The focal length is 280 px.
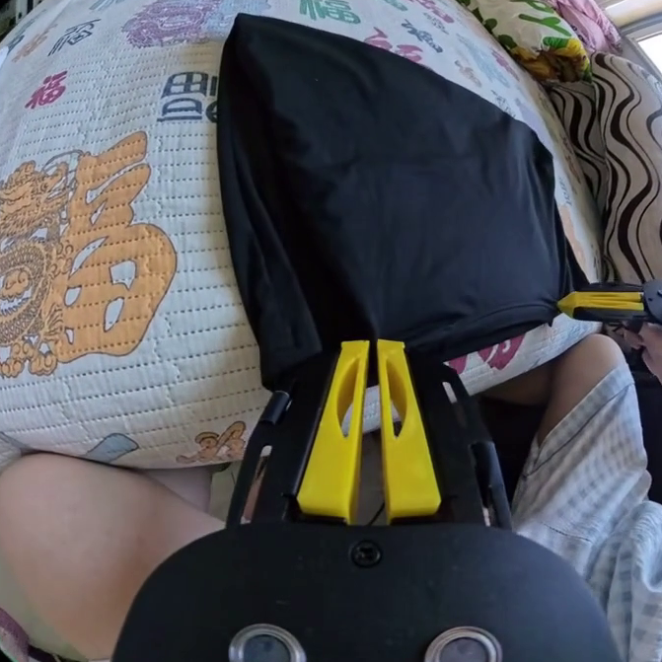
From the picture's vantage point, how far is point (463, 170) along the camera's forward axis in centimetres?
29.0

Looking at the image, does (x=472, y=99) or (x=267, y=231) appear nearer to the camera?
(x=267, y=231)

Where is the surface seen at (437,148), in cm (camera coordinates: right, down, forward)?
(12.0, -22.1, 27.4)

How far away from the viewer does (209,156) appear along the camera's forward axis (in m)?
0.194

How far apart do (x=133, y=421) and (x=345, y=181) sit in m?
0.245

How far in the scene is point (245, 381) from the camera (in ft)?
0.637

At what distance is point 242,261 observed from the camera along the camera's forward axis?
0.194 metres

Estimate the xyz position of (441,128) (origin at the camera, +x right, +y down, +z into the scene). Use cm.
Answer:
(13.0, -25.9, 27.8)

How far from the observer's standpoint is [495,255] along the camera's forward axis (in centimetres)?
29.6

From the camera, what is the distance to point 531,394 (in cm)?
52.3

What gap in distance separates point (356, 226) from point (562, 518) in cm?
40.8

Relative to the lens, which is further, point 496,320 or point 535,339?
point 535,339

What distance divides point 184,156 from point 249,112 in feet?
0.218

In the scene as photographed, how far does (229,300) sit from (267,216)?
0.070m

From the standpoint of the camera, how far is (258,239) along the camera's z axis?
0.202m

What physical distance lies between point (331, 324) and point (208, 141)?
7.44 inches

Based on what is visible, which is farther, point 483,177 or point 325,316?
point 483,177

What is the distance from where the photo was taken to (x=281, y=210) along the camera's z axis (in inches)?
8.11

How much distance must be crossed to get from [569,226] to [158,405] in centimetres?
77.8

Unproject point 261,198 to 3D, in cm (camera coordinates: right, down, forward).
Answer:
(-5.7, -10.3, 20.3)

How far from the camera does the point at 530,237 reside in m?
0.333
